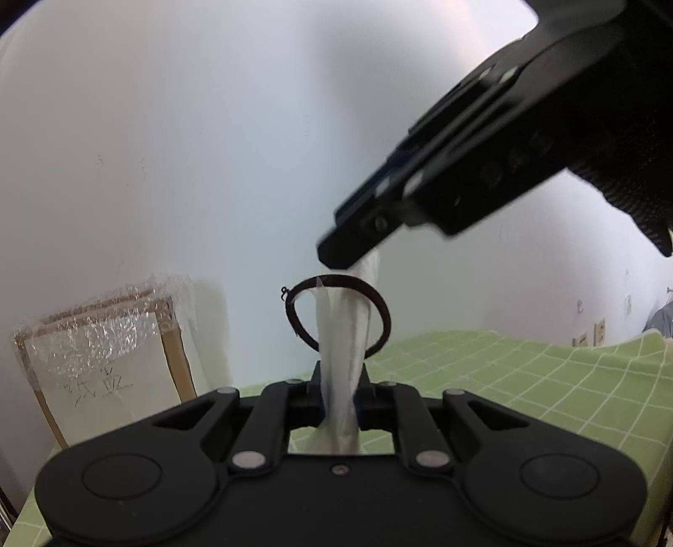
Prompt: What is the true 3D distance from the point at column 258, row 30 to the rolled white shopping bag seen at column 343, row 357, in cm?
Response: About 54.4 cm.

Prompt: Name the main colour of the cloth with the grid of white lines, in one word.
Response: Green

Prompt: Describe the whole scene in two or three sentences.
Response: A black gripper at the bottom of the view faces a thin, upright white item that passes through a dark brown hoop, with another black mechanical arm reaching in from the upper right. Behind them is a surface covered with a checked cloth, with a flat package in clear wrapping leaning against a pale wall on the left.

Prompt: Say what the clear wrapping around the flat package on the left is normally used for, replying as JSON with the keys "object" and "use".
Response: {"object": "clear wrapping", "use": "covering and protecting items during storage or transport"}

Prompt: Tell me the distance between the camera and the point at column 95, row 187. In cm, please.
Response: About 31.7 cm.

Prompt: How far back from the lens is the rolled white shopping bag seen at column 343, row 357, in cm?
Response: About 11.3 cm.

